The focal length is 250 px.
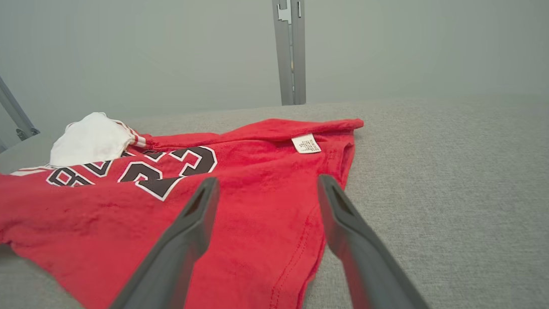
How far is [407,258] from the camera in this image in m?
0.18

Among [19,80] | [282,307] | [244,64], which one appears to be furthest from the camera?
[19,80]

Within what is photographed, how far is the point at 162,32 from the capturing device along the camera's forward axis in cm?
67.5

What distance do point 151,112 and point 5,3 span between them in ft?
1.67

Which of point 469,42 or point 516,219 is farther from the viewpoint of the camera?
point 469,42

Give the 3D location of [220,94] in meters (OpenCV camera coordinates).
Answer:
(-0.166, -0.185, 0.763)

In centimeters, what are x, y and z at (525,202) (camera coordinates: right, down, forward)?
(21.7, 4.1, 21.6)

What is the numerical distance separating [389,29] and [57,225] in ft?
2.47

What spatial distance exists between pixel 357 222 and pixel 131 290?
6.9cm

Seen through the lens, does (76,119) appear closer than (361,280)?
No

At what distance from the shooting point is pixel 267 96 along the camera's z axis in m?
0.76

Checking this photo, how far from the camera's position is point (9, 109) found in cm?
84.0

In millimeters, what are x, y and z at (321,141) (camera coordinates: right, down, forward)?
(56, -15, 300)

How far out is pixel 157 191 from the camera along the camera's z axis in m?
0.23

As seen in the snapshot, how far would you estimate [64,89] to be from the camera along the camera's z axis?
787 millimetres

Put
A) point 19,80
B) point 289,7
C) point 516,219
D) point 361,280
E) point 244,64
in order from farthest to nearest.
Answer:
point 19,80, point 244,64, point 289,7, point 516,219, point 361,280

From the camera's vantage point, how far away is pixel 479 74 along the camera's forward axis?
68.1 centimetres

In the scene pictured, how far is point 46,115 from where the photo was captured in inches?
33.54

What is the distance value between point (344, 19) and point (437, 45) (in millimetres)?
245

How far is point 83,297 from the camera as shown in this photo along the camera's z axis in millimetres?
173

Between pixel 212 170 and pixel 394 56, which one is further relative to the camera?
pixel 394 56

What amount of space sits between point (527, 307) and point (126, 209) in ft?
1.01

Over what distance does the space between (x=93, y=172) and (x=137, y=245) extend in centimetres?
12.4
